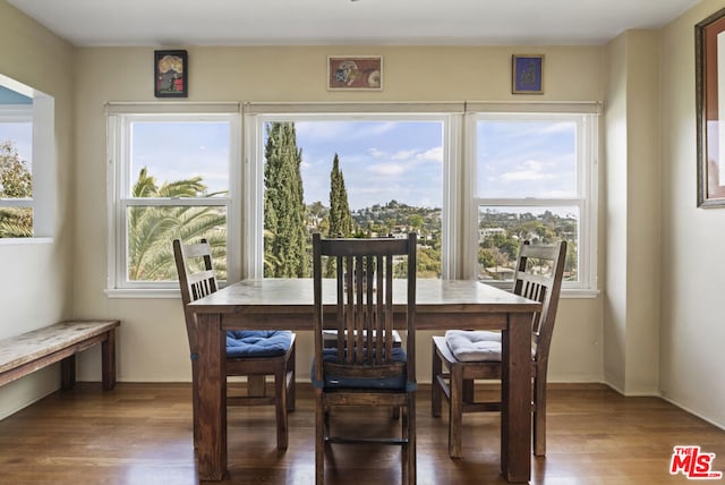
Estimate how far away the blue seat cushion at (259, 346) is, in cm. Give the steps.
Opposite edges: (226, 343), (292, 343)
True size: about 35.0 cm
Size in pixels = 292 - 226 = 66 px
Focal length: about 430 px
Depth = focal length * true size / size in pixels = 430 * 35.0 / 66 = 228.0 cm
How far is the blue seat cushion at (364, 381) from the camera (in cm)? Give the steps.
Opposite edges: (310, 376), (404, 376)
True size: about 37.7 cm
Size in pixels = 404 - 310 = 94 px
Depth = focal length * true size / size in pixels = 430 * 37.7 / 94 = 172.5 cm
